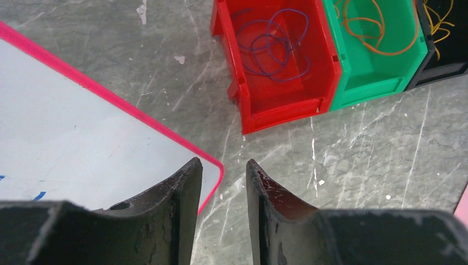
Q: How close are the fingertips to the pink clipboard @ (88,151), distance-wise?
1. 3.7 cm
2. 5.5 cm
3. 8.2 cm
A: 3
